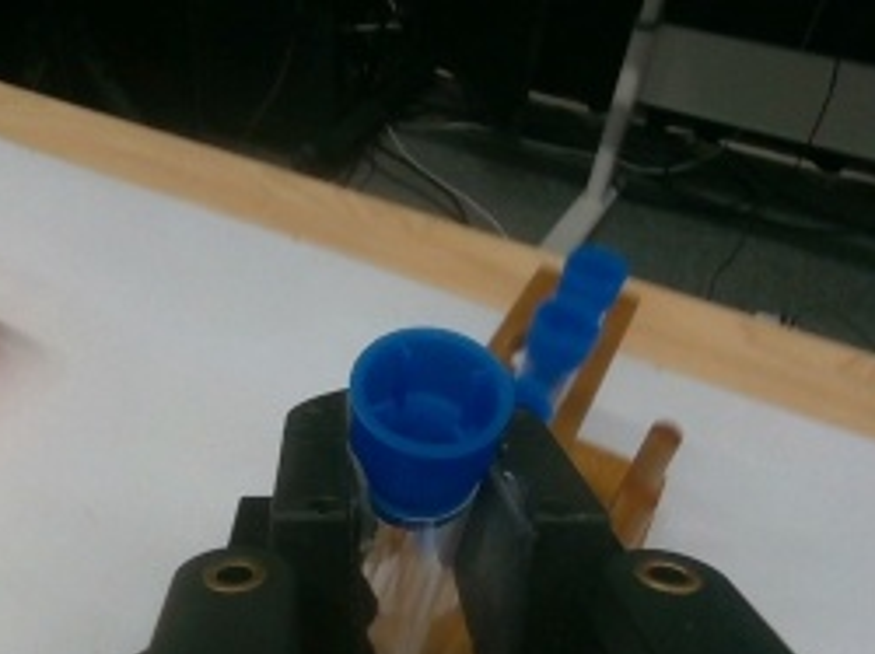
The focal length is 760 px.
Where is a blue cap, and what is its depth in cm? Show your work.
Pixel: (432, 386)
Edge pixels: (432, 330), (432, 519)
Apparent span = 519 - 330 = 189 px
Actual span ≈ 2.2 cm
Depth = focal length · actual span / apparent span = 760 · 2.2 / 189 = 8.8 cm
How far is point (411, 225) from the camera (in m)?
0.476
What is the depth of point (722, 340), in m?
0.405
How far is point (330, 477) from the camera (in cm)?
8.0
